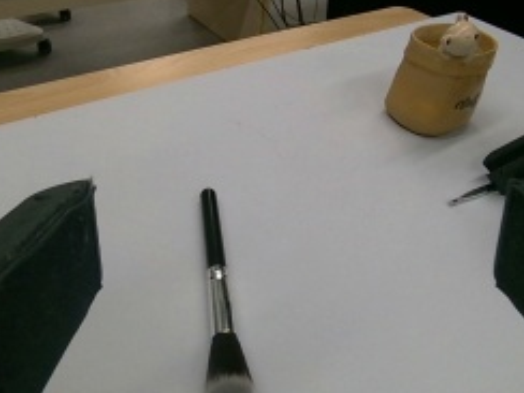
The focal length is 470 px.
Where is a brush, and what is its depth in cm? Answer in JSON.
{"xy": [228, 383], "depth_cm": 22.1}
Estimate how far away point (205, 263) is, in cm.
29.3
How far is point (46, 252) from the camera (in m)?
0.077
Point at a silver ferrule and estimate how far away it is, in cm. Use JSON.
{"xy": [220, 297], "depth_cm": 26.2}
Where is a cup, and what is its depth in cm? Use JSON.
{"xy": [437, 82], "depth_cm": 38.8}
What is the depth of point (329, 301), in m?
0.275
